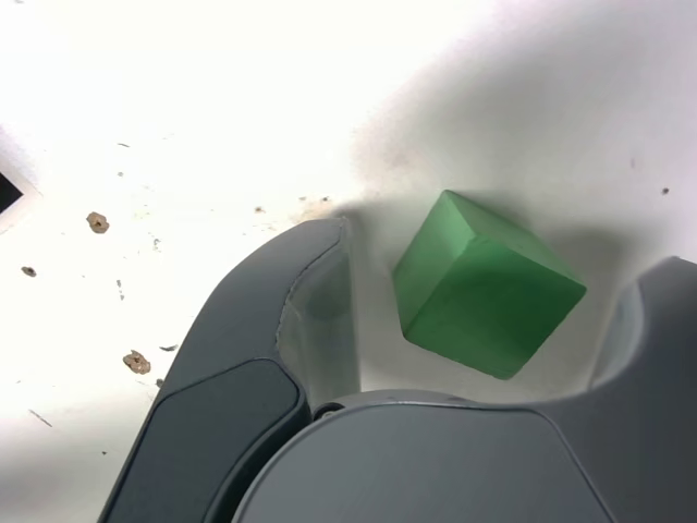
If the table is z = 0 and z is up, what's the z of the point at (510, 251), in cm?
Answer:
4.0cm
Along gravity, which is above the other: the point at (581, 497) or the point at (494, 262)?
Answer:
The point at (581, 497)
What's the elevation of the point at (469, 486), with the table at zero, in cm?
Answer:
11.0cm
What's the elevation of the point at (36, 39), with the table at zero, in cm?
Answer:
0.0cm
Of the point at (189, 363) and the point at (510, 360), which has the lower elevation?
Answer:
The point at (510, 360)
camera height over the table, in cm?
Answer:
14.5cm
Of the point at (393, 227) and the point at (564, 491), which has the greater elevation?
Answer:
The point at (564, 491)
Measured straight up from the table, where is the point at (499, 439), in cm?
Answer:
10.4cm
